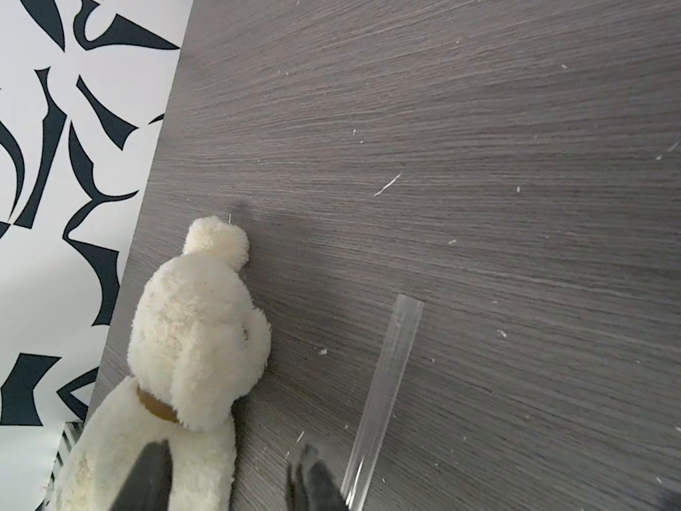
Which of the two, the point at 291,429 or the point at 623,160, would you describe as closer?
the point at 623,160

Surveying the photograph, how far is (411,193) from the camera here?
303 millimetres

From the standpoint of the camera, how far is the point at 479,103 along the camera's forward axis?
0.933 feet

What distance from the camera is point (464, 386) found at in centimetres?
26.1

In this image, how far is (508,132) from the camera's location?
26.9 cm

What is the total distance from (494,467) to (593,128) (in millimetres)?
159

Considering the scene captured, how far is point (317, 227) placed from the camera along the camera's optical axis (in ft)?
1.17

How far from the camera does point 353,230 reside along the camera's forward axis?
1.085 feet

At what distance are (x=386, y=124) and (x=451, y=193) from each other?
7.6cm

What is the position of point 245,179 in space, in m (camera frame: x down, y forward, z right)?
(-0.072, 0.440, -0.098)

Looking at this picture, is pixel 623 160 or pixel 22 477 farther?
pixel 22 477

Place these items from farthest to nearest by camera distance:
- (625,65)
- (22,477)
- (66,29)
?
(22,477)
(66,29)
(625,65)

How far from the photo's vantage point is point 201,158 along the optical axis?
0.52m

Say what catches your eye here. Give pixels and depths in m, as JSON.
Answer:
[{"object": "uncapped tube", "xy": [381, 394], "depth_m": 0.290}]

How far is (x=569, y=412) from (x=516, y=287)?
5.5 cm

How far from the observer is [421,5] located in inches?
12.92

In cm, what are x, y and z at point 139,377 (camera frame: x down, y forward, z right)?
(8.3, 31.4, -14.8)

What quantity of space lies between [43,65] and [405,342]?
58.4cm
